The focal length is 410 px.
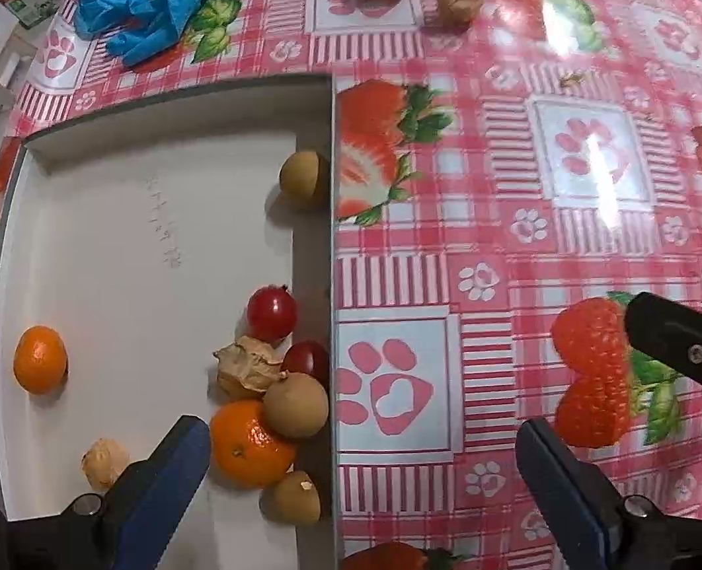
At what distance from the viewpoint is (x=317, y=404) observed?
14.4cm

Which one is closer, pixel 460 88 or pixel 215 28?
pixel 460 88

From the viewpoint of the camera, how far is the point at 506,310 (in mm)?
183

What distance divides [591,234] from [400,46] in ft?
0.51

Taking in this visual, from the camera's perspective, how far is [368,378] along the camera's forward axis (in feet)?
0.60

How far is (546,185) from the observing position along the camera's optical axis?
0.629 feet

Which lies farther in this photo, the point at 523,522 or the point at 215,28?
the point at 215,28

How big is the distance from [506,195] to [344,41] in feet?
0.44

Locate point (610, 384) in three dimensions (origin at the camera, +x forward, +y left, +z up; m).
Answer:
(0.170, -0.130, -0.049)

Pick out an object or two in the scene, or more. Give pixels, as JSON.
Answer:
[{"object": "white tray", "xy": [333, 251]}]

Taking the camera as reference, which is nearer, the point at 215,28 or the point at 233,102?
the point at 233,102

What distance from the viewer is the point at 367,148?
204 mm

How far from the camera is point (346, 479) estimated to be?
17.5cm

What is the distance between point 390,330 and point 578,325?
0.09m

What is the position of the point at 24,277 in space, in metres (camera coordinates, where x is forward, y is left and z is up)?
(0.200, 0.210, 0.008)

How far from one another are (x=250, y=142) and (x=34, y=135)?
0.15 m

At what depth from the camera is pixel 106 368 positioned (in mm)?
190

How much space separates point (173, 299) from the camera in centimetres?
19.3
